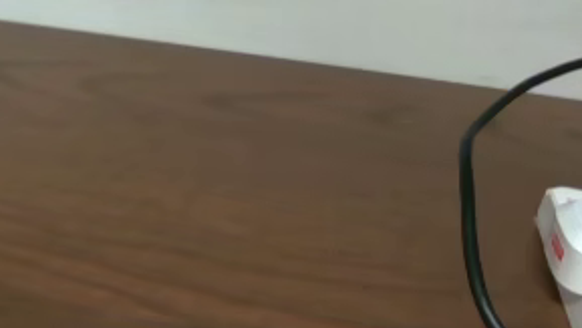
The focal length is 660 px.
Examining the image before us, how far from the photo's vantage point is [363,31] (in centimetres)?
60.5

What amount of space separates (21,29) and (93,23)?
7.1 cm

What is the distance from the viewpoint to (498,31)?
58.9 cm

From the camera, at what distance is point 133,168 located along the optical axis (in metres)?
0.442

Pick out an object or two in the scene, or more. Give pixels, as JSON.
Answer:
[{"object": "black cable", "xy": [470, 204]}]

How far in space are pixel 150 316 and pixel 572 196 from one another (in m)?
0.249

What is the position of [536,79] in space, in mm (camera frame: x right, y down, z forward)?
(225, -78, 596)

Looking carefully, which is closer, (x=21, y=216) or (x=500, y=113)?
(x=21, y=216)

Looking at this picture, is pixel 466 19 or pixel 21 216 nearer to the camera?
pixel 21 216

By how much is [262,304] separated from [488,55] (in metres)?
0.370

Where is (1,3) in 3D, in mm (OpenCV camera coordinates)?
(-283, -158, 636)

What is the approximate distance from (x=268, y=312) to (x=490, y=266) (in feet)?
0.447

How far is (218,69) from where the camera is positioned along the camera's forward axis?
588 millimetres

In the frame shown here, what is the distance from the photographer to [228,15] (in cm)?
61.4

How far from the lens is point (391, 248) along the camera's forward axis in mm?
390

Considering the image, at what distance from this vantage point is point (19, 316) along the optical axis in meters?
0.322

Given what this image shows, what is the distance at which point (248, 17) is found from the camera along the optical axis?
0.612m

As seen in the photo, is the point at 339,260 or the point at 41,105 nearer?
the point at 339,260
